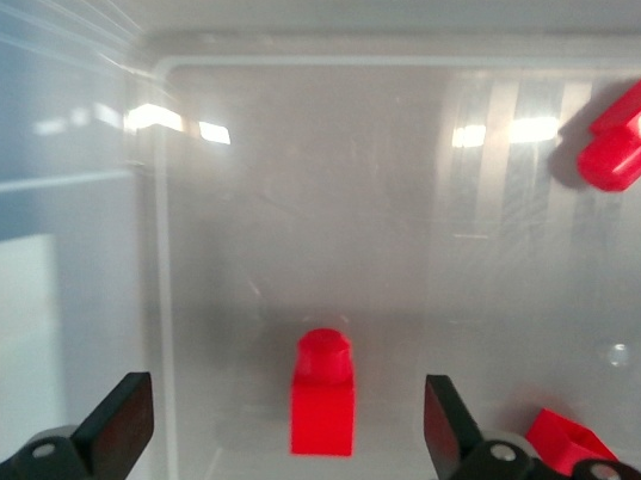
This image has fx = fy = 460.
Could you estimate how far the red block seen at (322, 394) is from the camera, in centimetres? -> Its depth is about 22.0 cm.
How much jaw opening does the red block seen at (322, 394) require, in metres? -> 0.031 m
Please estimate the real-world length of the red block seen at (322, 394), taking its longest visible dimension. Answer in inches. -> Maybe 2.5 in.
